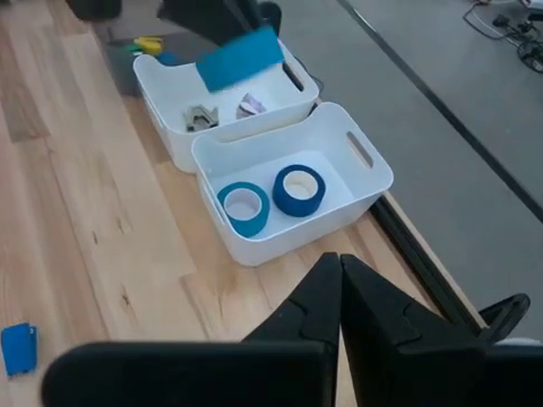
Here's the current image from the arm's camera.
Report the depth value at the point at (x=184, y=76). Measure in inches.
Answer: Around 19.4 in.
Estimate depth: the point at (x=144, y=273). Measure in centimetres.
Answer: The camera is 39.2 cm from the point at (x=144, y=273).
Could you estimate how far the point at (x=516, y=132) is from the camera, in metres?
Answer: Around 1.920 m.
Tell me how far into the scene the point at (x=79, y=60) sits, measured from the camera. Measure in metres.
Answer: 0.540 m, roughly.
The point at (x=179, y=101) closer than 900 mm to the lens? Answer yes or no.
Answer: Yes
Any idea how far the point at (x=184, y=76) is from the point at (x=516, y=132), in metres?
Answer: Straight line: 2.064 m.
